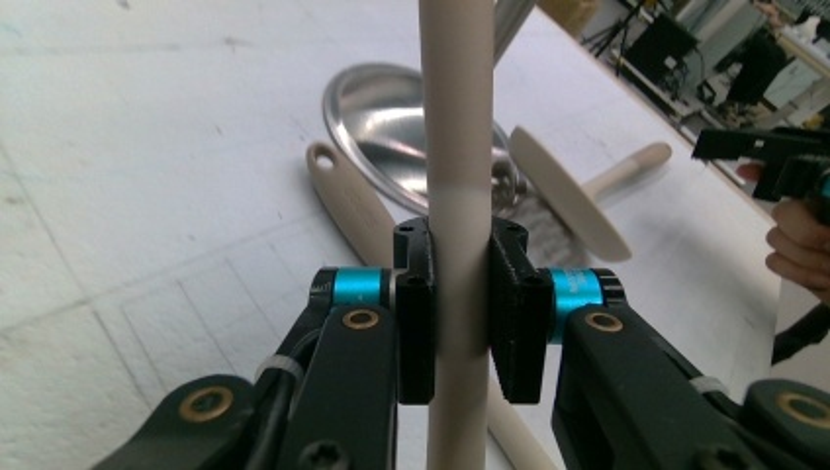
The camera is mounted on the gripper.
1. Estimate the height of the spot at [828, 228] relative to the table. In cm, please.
8.4 cm.
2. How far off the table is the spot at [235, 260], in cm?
0.0 cm.
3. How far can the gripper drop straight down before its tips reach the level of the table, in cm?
7.8 cm.
